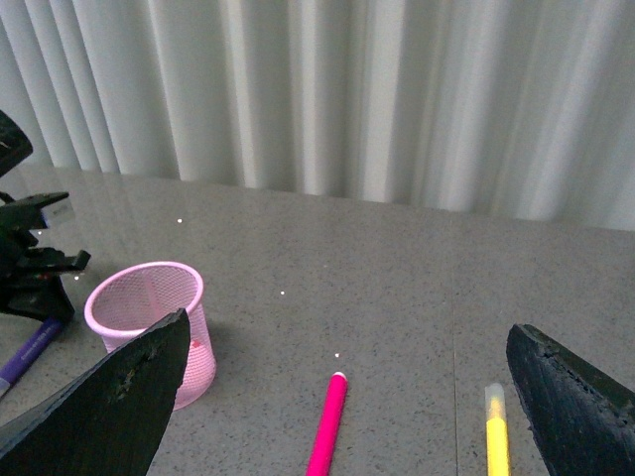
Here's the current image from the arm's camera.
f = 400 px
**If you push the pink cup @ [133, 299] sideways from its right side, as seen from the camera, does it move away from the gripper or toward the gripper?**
away from the gripper

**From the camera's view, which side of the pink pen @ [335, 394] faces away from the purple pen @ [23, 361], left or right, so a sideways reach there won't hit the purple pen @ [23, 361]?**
right

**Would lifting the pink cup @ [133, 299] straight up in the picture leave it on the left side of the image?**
yes

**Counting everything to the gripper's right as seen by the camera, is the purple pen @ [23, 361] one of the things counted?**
no

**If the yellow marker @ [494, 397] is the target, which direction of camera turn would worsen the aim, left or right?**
left

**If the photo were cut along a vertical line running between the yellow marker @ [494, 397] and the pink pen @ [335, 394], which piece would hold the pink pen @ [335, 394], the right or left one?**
left

